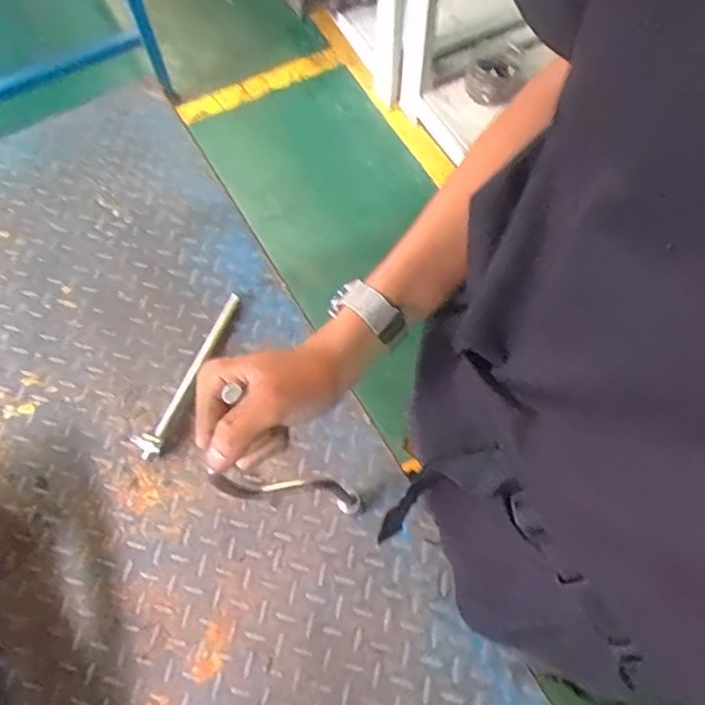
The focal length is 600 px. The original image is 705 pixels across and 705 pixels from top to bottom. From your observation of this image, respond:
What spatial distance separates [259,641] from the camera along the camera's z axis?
0.671 meters

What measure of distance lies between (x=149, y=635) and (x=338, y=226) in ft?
4.084

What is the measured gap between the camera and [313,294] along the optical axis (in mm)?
1539

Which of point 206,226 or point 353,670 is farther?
point 206,226

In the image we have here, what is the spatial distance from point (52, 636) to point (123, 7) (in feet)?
5.309

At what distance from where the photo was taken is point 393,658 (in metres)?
0.663

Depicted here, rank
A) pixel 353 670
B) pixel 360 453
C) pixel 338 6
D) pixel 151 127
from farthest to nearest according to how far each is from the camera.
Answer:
pixel 338 6 > pixel 151 127 > pixel 360 453 > pixel 353 670

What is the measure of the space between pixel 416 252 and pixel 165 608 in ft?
1.657

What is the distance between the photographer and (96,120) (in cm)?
88.2

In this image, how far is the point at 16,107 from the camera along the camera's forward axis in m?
1.407

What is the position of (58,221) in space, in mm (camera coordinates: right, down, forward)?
(-424, -189, 872)

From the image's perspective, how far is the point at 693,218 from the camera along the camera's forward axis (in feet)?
0.746

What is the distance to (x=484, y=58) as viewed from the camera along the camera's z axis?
1.646 metres

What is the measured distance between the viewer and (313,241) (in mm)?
1633

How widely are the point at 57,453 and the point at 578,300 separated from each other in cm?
69.8

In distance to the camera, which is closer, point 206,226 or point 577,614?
point 577,614

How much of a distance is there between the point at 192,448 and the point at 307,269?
911mm

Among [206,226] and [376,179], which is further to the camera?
[376,179]

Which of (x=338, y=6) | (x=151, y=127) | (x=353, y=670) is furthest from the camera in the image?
(x=338, y=6)

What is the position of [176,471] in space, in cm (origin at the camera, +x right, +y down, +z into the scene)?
(-21.5, 14.5, 73.7)

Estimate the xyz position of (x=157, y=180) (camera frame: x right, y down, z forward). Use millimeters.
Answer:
(-281, -248, 873)

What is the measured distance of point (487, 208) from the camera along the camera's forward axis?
357mm

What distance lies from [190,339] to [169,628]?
1.131 feet
